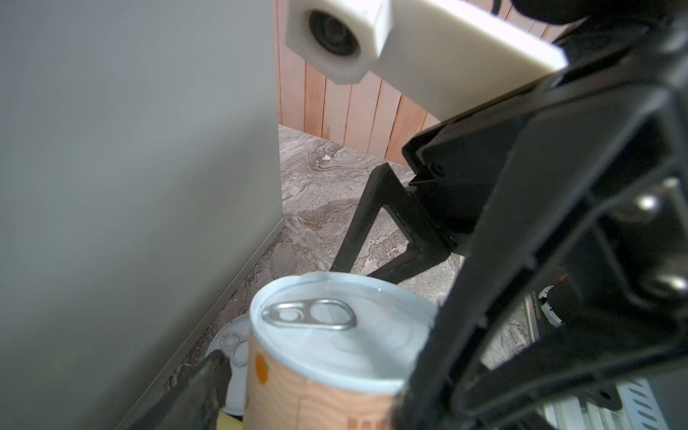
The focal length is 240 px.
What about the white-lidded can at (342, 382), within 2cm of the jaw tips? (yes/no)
no
